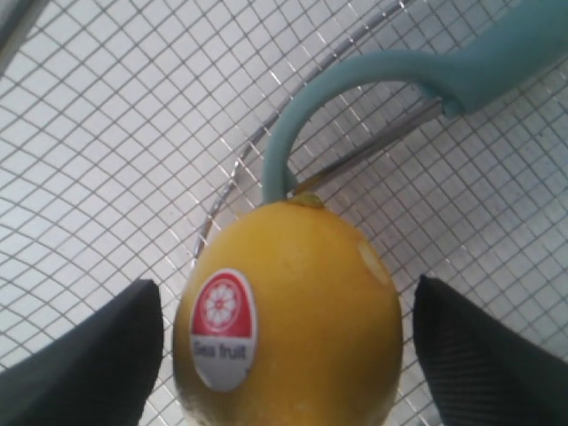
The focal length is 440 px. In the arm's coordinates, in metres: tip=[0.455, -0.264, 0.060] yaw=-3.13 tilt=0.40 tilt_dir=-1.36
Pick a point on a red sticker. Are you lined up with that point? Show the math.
Red sticker: at (223, 324)
Where the gripper would land: (288, 309)
Error right in the image: about -0.012 m
Error up in the image: about 0.004 m
Image right, in the arm's axes = (cos(yaw), sin(yaw)) = (cos(-3.13), sin(-3.13)) = (-1.000, -0.012)
Image up, in the arm's axes = (-sin(yaw), cos(yaw)) = (0.012, -1.000)
Move = error right * image right + error up * image up = -0.012 * (-1.000, -0.012) + 0.004 * (0.012, -1.000) = (0.012, -0.004) m
Goal = tip + move = (0.455, -0.264) + (0.012, -0.004) = (0.467, -0.268) m
Distance to move = sqrt(0.012^2 + (-0.004)^2) = 0.013 m
Lined up (within 0.02 m)? 0.013 < 0.02, so yes
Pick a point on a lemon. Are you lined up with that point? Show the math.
Lemon: at (288, 311)
Where the gripper would land: (288, 309)
Error right in the image: about 0.002 m
Error up in the image: about 0.007 m
Image right, in the arm's axes = (cos(yaw), sin(yaw)) = (cos(-3.13), sin(-3.13)) = (-1.000, -0.012)
Image up, in the arm's axes = (-sin(yaw), cos(yaw)) = (0.012, -1.000)
Move = error right * image right + error up * image up = 0.002 * (-1.000, -0.012) + 0.007 * (0.012, -1.000) = (-0.002, -0.007) m
Goal = tip + move = (0.455, -0.264) + (-0.002, -0.007) = (0.453, -0.271) m
Distance to move = sqrt((-0.002)^2 + (-0.007)^2) = 0.007 m
Lined up (within 0.02 m)? 0.007 < 0.02, so yes
